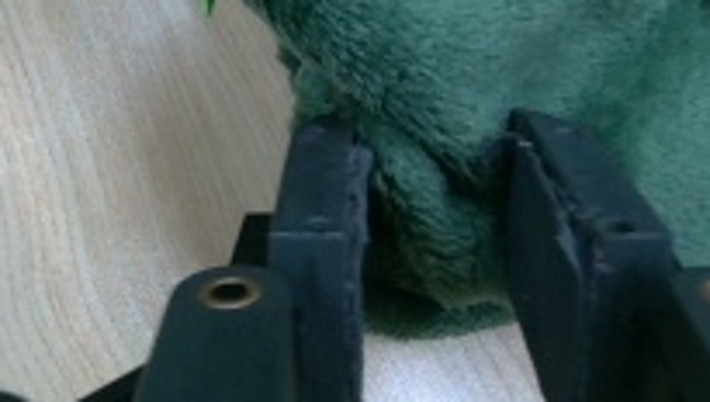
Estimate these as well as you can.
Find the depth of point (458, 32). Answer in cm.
Approximately 9.3cm.
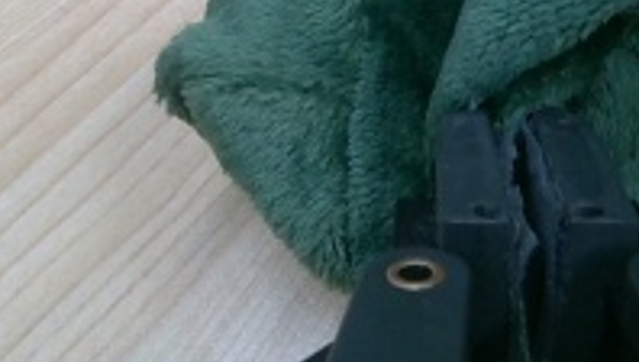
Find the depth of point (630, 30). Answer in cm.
Approximately 11.9cm.
